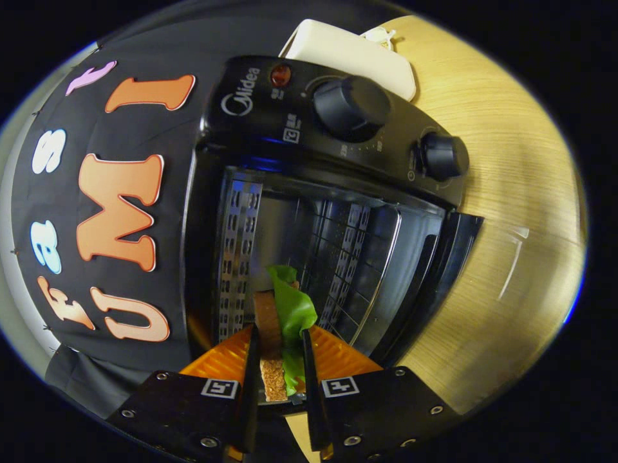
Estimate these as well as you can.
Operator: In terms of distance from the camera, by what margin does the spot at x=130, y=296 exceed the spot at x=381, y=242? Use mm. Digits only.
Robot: 295
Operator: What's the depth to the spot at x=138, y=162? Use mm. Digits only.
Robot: 393
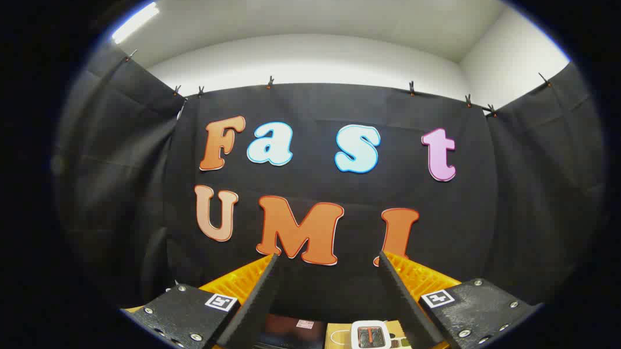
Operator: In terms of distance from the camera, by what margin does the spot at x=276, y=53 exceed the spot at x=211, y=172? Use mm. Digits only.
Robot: 656
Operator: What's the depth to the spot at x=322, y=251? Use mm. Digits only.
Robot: 704
